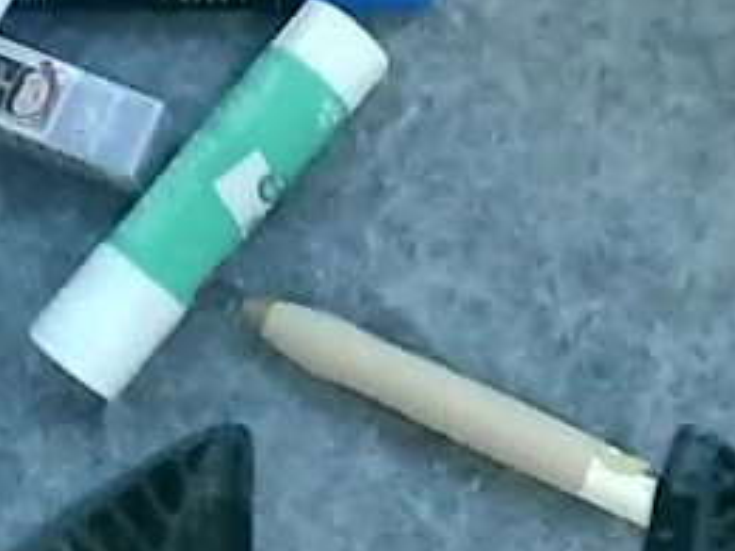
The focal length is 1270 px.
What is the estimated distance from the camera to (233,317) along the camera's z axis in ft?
0.796

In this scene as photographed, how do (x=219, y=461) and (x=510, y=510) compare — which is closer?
(x=219, y=461)

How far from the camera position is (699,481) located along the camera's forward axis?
4.68 inches

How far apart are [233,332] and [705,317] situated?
8.9cm

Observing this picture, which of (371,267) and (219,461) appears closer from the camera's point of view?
(219,461)

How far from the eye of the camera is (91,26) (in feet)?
0.836

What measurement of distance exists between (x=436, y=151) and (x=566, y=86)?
29 mm

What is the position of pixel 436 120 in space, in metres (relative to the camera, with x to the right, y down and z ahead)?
(0.014, -0.031, 0.249)

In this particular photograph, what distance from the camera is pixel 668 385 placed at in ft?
0.779

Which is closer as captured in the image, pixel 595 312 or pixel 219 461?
pixel 219 461

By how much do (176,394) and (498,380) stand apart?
60 mm

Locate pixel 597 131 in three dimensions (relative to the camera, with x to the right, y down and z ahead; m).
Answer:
(0.045, -0.028, 0.247)

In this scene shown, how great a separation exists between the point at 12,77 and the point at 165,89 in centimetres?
3.0

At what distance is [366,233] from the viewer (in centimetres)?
24.5

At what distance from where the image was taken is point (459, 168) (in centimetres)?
24.7

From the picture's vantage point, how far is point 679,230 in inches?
9.56

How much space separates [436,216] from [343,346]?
0.032 meters

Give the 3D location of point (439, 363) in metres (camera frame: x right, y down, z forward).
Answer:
(0.013, 0.016, 0.239)

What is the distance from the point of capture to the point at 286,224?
245 mm

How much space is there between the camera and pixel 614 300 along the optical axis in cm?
24.1

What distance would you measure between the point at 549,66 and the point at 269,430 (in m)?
0.089
